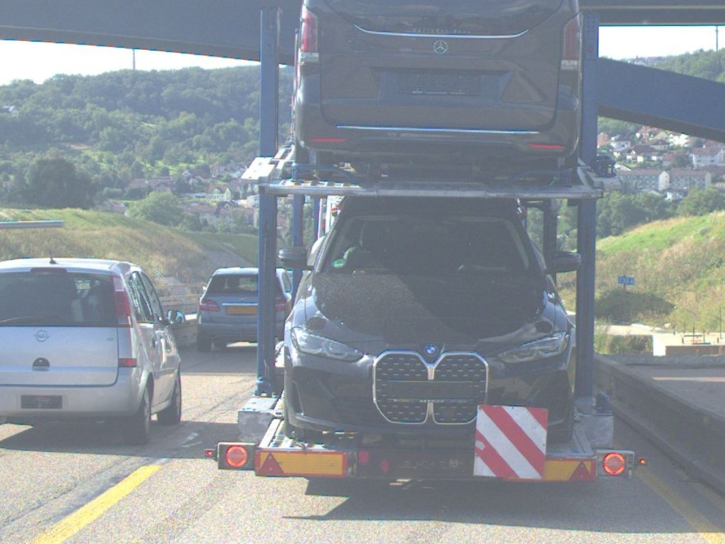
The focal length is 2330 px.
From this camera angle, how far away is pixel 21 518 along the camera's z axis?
554 inches

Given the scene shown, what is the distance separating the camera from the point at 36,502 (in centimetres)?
1506

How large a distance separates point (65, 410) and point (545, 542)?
264 inches

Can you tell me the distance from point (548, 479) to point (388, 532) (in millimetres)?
1005

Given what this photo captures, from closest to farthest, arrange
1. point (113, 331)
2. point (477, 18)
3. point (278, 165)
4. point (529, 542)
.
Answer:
point (529, 542) → point (477, 18) → point (278, 165) → point (113, 331)

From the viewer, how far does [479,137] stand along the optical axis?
47.0 feet

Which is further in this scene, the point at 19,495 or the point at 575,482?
the point at 19,495

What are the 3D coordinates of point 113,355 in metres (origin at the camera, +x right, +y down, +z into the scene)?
(-2.01, 0.67, 18.90)

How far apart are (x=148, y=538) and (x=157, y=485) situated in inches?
126

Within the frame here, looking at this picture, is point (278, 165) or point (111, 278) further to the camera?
point (111, 278)

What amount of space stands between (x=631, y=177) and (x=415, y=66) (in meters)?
1.68

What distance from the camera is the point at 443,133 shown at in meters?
14.3

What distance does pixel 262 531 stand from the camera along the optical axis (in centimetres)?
1362

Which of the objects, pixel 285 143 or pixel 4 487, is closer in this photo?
pixel 4 487

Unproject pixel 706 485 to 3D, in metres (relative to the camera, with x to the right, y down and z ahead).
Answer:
(2.46, 1.51, 16.64)

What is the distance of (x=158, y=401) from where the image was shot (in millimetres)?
19345

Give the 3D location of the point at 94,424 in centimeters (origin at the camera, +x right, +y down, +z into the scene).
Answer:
(-223, 126, 1949)

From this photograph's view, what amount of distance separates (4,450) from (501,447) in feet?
22.4

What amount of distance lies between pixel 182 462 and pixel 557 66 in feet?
18.1

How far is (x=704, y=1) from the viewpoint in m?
41.6

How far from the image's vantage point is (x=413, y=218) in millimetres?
15517

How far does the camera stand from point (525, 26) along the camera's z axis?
46.9 ft

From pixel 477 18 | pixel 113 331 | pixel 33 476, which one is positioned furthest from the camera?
pixel 113 331
